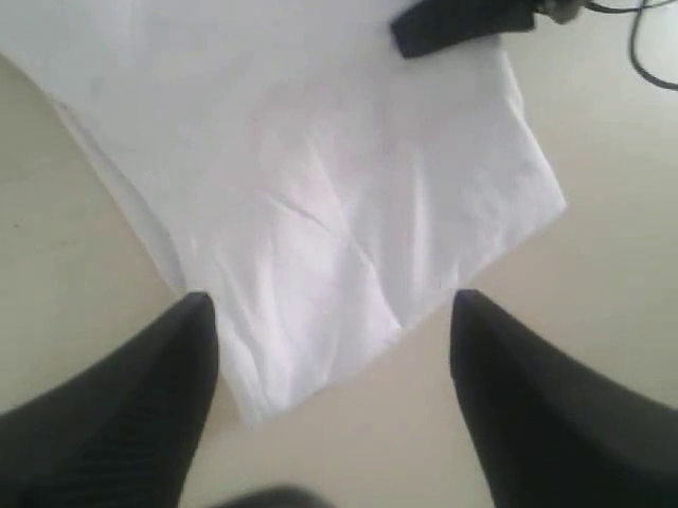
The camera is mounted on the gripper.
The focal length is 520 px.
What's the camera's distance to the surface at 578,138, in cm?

42.1 cm

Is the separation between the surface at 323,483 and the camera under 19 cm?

No

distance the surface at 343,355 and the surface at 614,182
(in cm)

27.1 cm

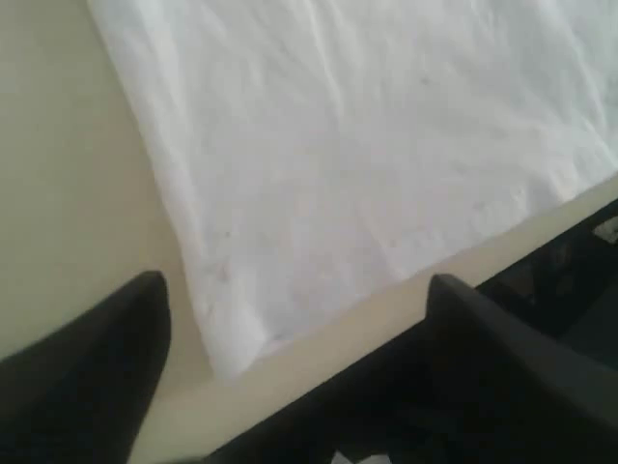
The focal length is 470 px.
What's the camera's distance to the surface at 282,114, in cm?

21.4 cm

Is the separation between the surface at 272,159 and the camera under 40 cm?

Yes

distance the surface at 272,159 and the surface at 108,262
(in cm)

8.0 cm

